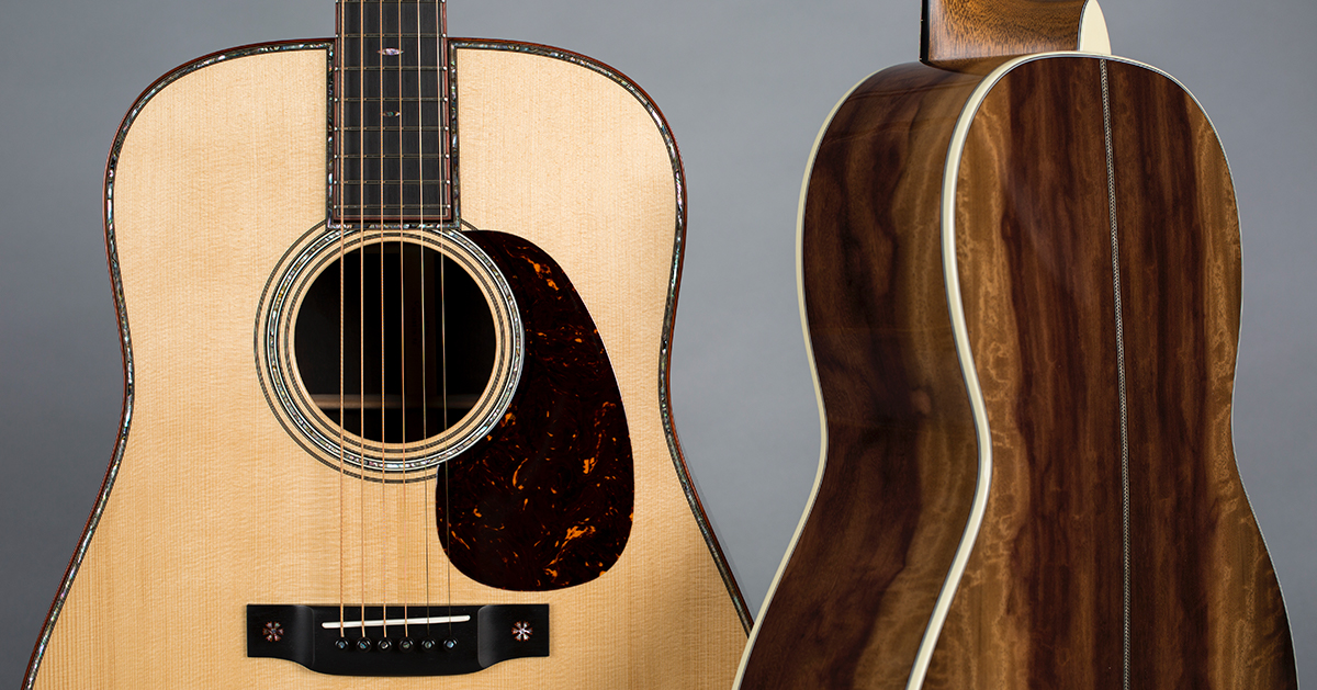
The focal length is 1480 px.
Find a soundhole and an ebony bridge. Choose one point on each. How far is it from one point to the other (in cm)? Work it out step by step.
Soundhole: pixel (394, 342), depth ~ 78.5 cm
Ebony bridge: pixel (402, 638), depth ~ 73.6 cm
Gap in the image plane ~ 14.8 cm
Depth gap = 78.5 - 73.6 = 4.9 cm
Total distance = sqrt(gap in the image plane**2 + depth gap**2) = sqrt(14.8**2 + 4.9**2) = 15.6 cm
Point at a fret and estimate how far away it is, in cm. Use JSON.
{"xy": [390, 69], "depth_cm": 75.6}
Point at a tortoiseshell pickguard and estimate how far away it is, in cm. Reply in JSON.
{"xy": [542, 447], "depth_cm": 75.2}
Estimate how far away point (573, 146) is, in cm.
75.7
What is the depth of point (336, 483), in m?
0.746
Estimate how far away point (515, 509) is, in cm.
74.8
